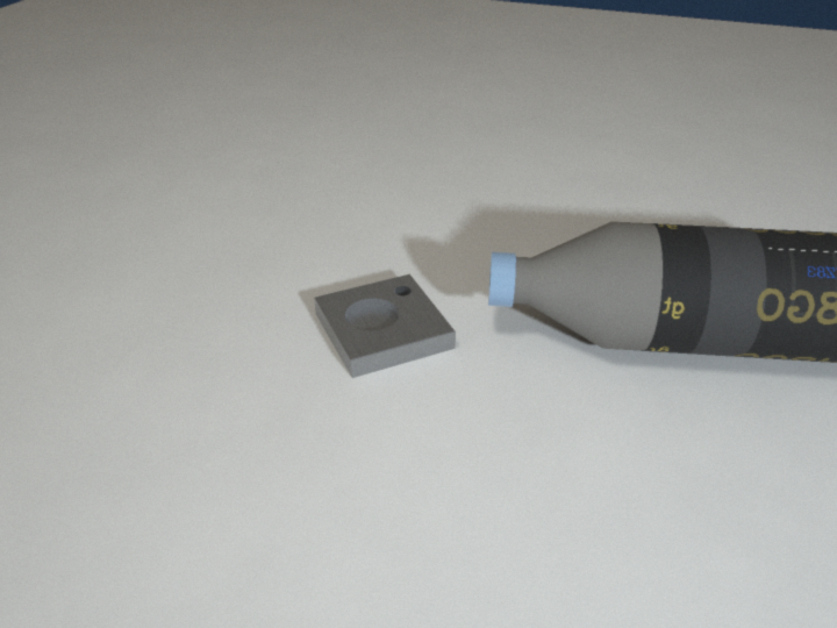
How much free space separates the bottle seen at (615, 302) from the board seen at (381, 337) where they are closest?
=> 1 inch.
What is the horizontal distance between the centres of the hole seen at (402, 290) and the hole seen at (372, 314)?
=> 1 inch.
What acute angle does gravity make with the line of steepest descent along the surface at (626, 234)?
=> 85°.
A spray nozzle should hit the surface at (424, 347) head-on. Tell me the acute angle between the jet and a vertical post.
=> 89°.
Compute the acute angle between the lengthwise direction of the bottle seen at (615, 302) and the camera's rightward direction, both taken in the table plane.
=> 5°.
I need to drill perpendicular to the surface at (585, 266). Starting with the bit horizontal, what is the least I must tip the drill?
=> 46°.
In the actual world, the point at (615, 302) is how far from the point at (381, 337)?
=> 5 inches.
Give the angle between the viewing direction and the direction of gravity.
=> 53°.
